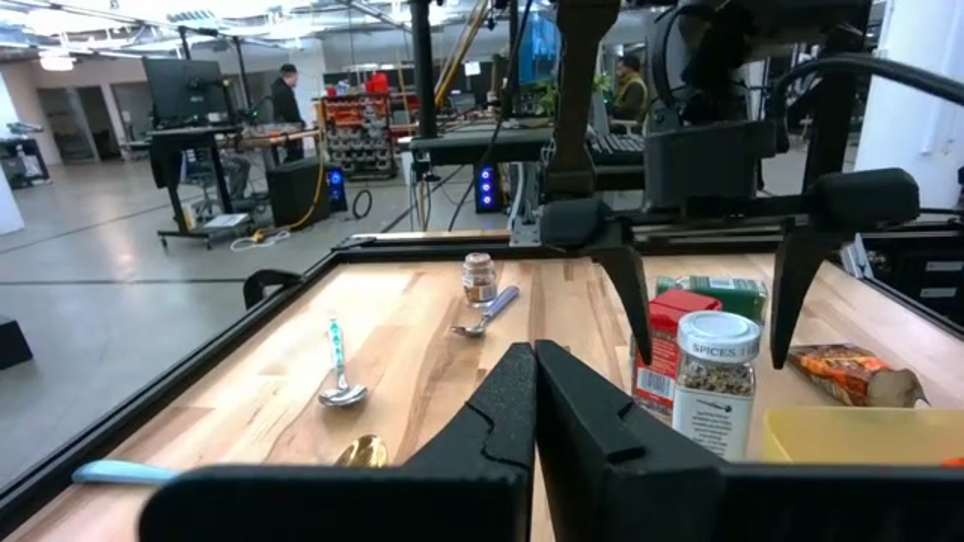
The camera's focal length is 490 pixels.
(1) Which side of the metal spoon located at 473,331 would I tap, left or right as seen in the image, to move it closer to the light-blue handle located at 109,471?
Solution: Right.
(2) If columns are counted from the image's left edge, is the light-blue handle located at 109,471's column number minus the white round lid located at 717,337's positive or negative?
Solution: Negative.
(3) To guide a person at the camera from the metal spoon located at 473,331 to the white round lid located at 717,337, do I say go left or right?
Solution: Right.
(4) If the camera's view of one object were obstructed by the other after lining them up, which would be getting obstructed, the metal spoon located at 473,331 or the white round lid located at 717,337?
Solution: The metal spoon.
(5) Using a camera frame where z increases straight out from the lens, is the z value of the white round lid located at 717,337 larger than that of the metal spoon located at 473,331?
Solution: No.
